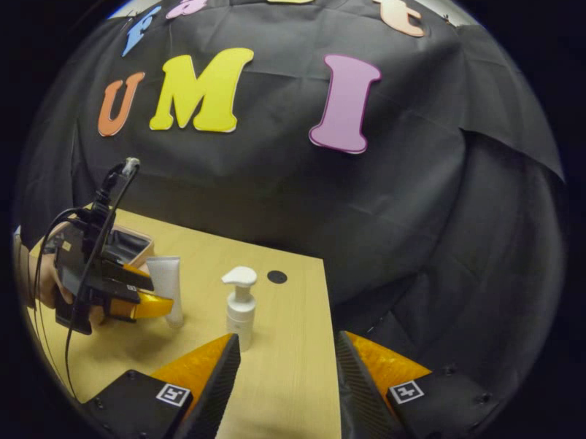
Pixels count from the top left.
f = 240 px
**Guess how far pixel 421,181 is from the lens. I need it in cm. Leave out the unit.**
62.8

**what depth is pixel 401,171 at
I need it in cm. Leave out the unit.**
62.0

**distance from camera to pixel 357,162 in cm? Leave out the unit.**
61.1

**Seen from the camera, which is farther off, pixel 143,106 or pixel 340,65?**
pixel 143,106

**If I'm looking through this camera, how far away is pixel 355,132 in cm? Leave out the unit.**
55.8

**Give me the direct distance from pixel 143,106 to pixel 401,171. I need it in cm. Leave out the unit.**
90.3

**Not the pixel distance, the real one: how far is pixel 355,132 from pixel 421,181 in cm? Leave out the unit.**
27.3

